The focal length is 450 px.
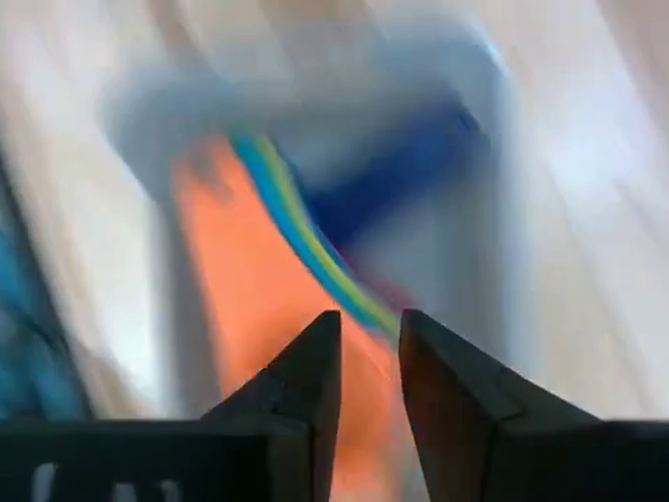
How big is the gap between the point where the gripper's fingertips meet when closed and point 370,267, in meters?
0.105

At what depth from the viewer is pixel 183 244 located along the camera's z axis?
24.9 centimetres

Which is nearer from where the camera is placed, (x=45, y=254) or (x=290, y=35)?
(x=290, y=35)

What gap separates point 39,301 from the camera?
0.916ft

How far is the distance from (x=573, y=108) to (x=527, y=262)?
68 millimetres

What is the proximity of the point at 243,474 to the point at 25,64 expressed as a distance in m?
0.333

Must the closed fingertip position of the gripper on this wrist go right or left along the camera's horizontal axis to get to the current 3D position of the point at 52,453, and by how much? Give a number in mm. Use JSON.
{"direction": "left", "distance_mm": 31}

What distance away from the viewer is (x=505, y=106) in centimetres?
20.1

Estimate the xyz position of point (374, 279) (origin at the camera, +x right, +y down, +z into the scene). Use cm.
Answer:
(1.8, 1.3, 21.3)

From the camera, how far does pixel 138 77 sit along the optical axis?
0.837 feet

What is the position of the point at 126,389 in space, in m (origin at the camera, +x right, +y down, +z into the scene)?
(-0.121, 0.080, 0.262)

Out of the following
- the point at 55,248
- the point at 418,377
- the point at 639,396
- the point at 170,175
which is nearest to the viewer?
the point at 418,377

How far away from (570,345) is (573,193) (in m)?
0.065

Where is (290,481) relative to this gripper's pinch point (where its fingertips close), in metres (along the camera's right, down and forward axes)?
(-0.014, 0.005, -0.062)

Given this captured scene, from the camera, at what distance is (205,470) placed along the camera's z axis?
0.115ft

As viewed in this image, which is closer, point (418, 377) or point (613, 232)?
point (418, 377)

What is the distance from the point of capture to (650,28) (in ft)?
0.608

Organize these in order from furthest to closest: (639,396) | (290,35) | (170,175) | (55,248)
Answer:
1. (55,248)
2. (170,175)
3. (290,35)
4. (639,396)

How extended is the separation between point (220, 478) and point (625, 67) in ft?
0.723

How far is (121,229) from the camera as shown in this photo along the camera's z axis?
260 mm

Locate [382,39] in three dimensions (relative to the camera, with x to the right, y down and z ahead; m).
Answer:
(0.023, -0.100, 0.216)

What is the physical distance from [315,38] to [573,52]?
0.117m

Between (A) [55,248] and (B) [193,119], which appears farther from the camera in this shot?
(A) [55,248]

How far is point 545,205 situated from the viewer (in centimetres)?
19.7

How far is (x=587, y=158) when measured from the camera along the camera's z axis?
19.2 cm

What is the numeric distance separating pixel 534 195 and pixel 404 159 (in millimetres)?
59

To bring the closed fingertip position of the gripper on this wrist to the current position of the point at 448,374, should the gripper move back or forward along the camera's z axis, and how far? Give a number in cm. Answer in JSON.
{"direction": "back", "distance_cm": 3.1}
